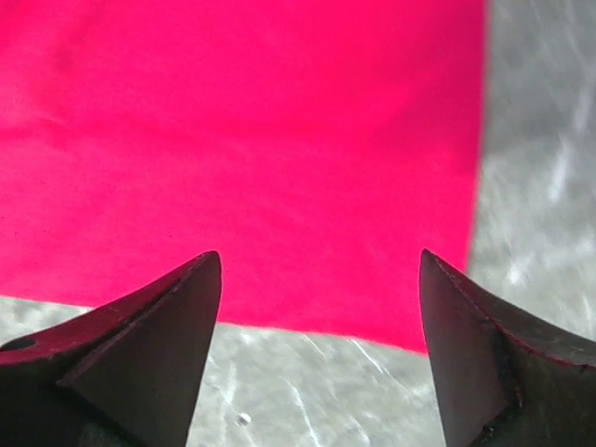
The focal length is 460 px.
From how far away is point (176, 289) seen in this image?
0.111m

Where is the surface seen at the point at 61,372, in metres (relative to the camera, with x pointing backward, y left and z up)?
(-0.067, 0.033, -0.021)

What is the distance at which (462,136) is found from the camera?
6.55 inches

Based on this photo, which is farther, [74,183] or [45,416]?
[74,183]

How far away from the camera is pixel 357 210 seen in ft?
0.650

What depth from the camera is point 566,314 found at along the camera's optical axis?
0.195 m

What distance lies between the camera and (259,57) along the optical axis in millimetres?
174

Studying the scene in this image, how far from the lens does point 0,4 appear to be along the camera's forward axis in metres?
0.194

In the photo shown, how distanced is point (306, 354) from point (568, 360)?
0.209 metres

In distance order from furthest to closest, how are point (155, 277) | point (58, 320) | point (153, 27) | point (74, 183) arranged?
point (58, 320) → point (155, 277) → point (74, 183) → point (153, 27)

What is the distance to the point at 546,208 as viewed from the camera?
0.562 ft

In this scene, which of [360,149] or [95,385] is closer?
[95,385]

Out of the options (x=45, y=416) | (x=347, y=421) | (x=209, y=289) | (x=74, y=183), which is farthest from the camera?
(x=347, y=421)

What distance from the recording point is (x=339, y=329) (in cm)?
24.2

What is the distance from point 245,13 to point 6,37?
0.112 m

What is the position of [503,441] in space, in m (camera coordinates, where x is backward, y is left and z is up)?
(-0.073, -0.034, -0.036)

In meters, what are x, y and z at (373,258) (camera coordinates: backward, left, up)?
(-0.210, -0.035, -0.016)

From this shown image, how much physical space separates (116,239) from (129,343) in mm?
180

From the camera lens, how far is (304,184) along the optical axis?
0.199 meters

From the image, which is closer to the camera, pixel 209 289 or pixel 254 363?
pixel 209 289

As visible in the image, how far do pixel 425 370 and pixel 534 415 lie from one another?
18.9cm

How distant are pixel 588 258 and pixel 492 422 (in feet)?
0.436

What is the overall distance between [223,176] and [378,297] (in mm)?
94
